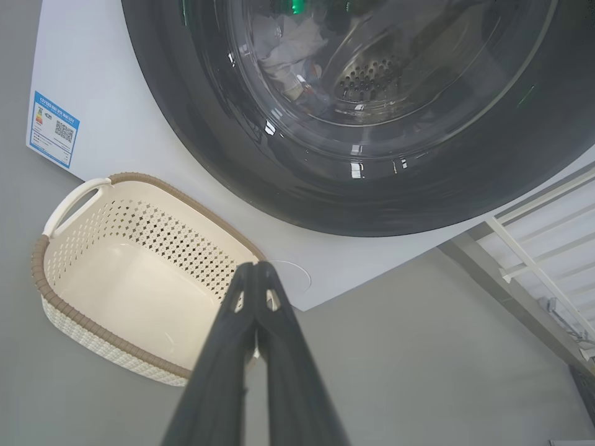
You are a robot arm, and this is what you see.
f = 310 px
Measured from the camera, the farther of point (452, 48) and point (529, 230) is point (529, 230).
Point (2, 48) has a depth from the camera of 48 cm.
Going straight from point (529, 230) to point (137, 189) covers 159 cm.
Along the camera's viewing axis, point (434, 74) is 33 cm out.
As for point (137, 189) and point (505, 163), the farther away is point (137, 189).
